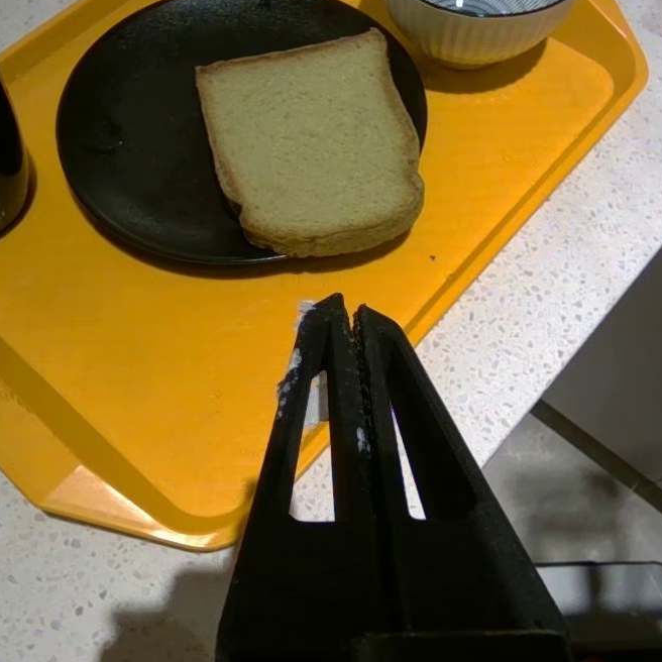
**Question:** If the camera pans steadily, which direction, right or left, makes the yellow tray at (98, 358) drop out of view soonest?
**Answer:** Right

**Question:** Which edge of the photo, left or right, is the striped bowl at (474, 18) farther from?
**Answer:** Left

